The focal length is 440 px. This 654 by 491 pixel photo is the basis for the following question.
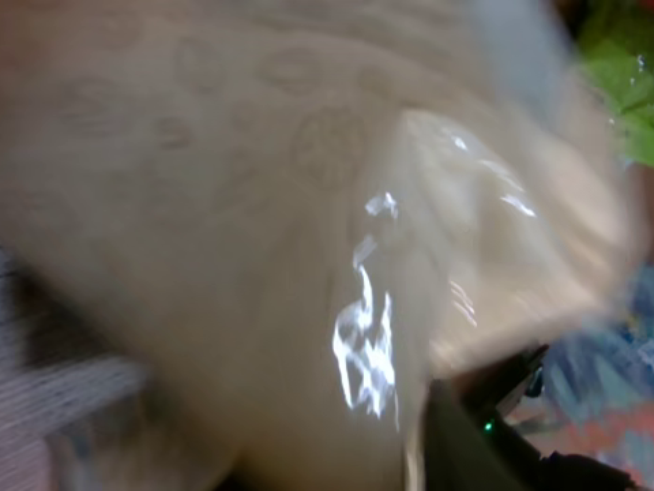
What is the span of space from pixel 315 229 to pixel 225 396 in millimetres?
87

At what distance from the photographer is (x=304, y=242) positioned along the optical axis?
0.188m

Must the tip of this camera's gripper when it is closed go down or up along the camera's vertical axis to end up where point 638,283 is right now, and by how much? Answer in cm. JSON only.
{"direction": "down", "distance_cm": 3.9}

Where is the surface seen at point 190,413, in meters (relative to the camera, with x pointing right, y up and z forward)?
(-0.059, -0.073, 0.197)

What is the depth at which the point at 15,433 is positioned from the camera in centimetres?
15.1

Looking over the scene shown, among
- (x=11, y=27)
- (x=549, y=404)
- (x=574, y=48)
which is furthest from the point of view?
(x=549, y=404)

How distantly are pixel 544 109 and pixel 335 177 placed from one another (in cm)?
13.4

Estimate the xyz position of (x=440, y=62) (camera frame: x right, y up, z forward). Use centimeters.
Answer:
(4.8, 7.7, 18.2)

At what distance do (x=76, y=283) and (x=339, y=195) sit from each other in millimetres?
99

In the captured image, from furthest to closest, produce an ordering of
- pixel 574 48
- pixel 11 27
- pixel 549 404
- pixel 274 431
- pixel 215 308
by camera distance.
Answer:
1. pixel 549 404
2. pixel 574 48
3. pixel 215 308
4. pixel 11 27
5. pixel 274 431

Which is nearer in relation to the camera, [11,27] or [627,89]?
[11,27]

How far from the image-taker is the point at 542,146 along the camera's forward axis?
9.37 inches

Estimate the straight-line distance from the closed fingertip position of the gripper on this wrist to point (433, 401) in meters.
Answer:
0.019

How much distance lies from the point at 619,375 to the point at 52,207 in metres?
1.048

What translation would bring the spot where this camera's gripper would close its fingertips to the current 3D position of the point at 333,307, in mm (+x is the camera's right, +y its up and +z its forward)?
(-4, 3, 128)

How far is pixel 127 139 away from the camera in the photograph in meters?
0.123

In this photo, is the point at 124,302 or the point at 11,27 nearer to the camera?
the point at 11,27

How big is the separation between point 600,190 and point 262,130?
21.1 centimetres

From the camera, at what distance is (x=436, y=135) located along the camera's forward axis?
202 mm

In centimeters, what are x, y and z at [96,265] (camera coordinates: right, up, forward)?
(-6.8, -0.6, 13.7)

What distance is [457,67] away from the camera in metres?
0.189

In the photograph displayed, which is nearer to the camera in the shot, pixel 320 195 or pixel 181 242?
pixel 181 242

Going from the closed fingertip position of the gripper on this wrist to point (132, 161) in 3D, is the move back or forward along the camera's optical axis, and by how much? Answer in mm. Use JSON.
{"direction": "forward", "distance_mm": 32}

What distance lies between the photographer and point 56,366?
0.148m

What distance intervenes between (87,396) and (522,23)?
240 millimetres

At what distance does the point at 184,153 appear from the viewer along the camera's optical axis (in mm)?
135

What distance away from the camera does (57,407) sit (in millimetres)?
156
